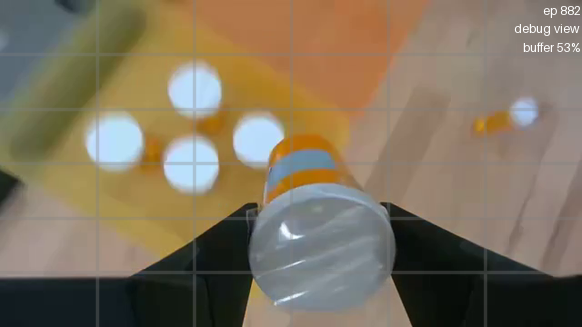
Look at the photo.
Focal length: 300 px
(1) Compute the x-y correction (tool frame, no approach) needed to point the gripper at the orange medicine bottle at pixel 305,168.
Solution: 0.6 cm to the left / 2.0 cm up.
